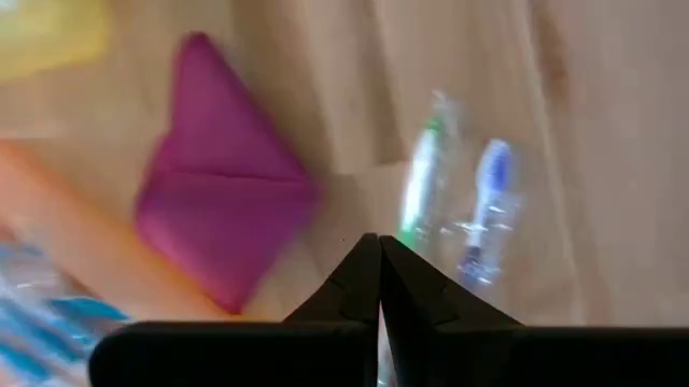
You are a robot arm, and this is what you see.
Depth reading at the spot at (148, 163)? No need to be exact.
9 inches.
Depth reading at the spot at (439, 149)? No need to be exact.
9 inches.
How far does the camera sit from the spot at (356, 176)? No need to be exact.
9 inches.
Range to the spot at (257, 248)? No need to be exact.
8 inches.
